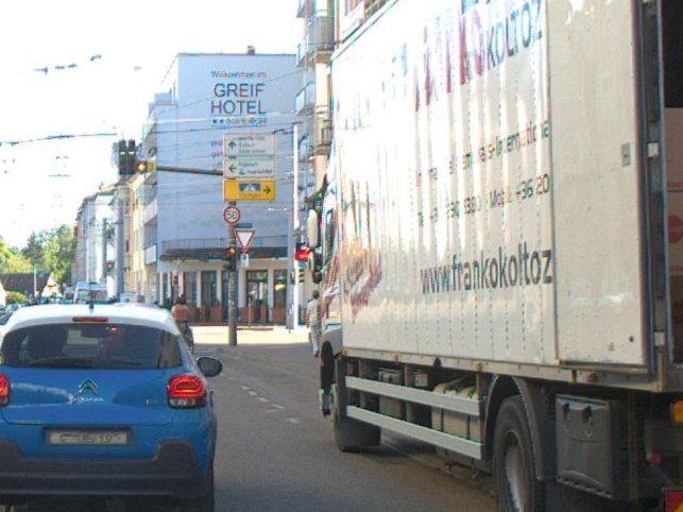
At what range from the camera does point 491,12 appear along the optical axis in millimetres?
11440

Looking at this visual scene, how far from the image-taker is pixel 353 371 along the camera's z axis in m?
17.9

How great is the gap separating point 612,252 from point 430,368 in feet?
16.9

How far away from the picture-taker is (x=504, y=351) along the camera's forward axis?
37.2 ft

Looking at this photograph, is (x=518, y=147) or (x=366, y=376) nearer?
(x=518, y=147)

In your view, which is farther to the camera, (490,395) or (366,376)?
(366,376)

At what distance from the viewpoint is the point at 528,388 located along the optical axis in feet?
36.0

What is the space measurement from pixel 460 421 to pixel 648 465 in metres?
3.96

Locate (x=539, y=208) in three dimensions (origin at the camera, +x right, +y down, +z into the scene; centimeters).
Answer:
(116, -26, 1048)

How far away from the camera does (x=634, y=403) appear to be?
30.2 ft

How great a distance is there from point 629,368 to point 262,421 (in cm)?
1441

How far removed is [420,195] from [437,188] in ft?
2.04

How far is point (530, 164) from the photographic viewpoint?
10.6 metres

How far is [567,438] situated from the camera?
33.5 ft

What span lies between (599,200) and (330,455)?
944 centimetres

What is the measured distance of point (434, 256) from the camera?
43.7ft

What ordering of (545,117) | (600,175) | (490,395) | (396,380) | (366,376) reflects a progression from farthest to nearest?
1. (366,376)
2. (396,380)
3. (490,395)
4. (545,117)
5. (600,175)

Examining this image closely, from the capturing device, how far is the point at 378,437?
17.7 meters

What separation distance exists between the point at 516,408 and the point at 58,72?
2238 cm

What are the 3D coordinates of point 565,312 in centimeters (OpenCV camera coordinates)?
(120, 30, 955)

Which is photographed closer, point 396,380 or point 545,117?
point 545,117

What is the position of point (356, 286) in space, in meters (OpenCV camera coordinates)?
(0.13, 0.28, 16.71)

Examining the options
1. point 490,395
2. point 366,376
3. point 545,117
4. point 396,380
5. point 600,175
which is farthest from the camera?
point 366,376
